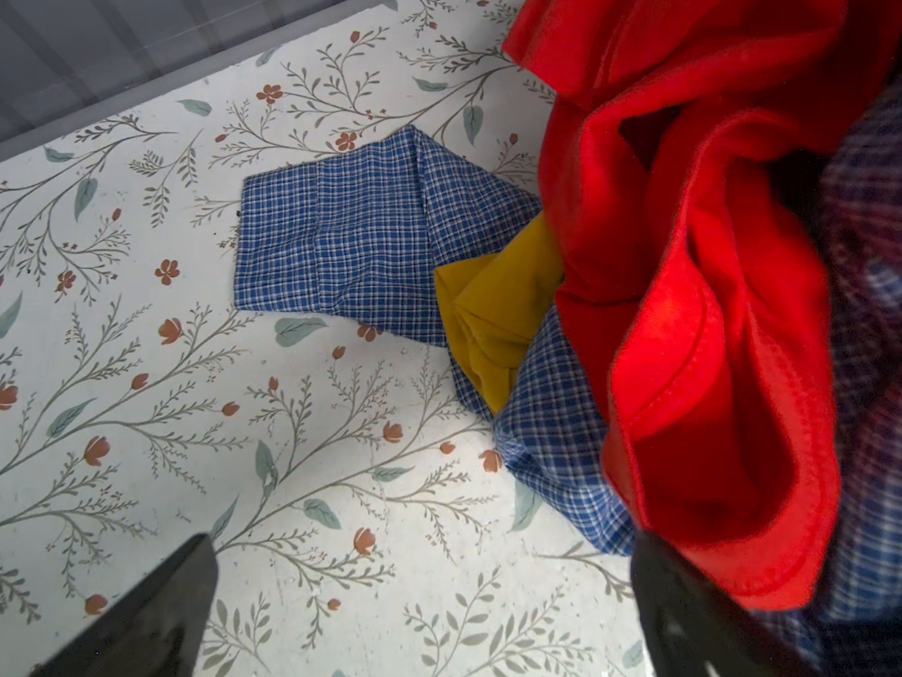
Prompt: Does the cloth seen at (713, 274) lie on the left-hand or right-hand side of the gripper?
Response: Right.

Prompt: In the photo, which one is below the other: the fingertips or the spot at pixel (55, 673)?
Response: The spot at pixel (55, 673).

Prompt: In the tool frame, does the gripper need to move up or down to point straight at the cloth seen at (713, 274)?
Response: Up.

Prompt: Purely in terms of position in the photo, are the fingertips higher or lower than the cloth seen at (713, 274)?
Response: Lower.

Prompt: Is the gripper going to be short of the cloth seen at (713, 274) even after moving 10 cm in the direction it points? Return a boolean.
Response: False

